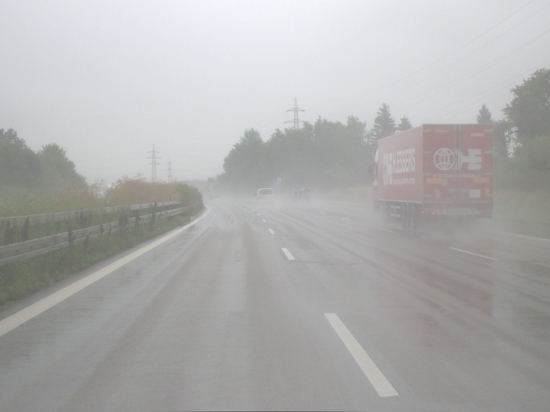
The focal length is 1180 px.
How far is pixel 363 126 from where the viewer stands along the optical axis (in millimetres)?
42907

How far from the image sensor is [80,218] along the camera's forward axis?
2571cm

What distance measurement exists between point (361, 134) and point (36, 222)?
2422 centimetres

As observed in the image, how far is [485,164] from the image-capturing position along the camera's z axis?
139 ft

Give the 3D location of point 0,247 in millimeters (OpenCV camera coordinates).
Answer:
(-4263, 647, 18268)

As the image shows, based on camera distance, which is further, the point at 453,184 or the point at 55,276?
the point at 453,184

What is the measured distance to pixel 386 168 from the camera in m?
42.8

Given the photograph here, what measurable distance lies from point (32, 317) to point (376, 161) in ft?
95.2

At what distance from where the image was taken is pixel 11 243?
63.5ft

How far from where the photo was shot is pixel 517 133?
139 feet

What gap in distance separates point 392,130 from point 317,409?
114 ft

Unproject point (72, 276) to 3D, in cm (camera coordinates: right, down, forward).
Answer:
(-363, 124, 2099)

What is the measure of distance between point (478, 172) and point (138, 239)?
14.3 metres

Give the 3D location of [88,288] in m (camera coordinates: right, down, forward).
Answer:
(-2.99, 1.32, 18.84)

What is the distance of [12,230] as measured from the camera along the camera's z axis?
61.2ft

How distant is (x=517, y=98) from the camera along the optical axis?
42.3 meters

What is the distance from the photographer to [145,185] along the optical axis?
173ft

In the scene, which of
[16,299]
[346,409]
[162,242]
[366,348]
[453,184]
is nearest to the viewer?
[346,409]

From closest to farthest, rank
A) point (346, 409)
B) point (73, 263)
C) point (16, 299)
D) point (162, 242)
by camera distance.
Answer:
point (346, 409)
point (16, 299)
point (73, 263)
point (162, 242)

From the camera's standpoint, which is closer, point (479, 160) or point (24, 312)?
point (24, 312)

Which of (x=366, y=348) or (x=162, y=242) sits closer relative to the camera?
(x=366, y=348)

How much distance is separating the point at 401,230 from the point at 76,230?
19801mm

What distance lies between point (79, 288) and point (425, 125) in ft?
83.8
